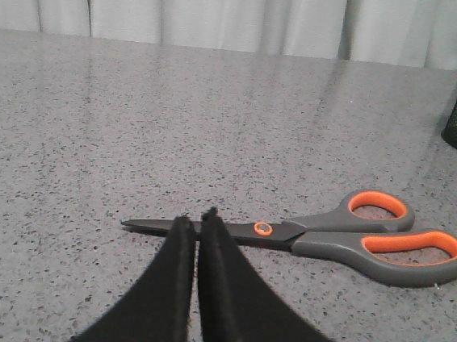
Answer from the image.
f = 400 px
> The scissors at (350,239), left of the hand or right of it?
Measured against the claw, the scissors at (350,239) lies right.
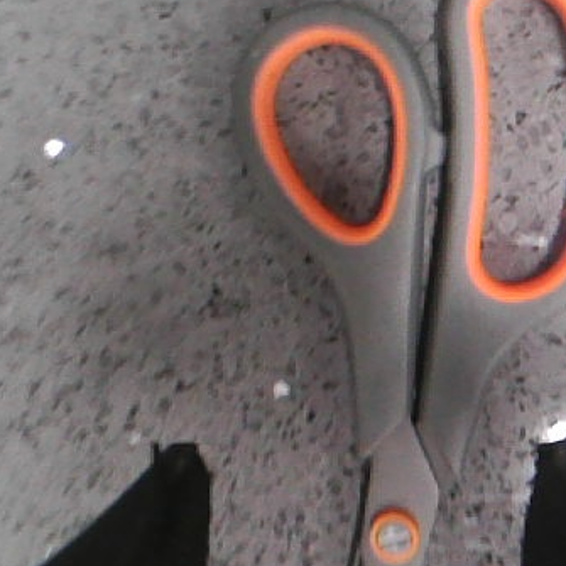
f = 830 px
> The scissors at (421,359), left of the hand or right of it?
Measured against the claw, the scissors at (421,359) lies right.
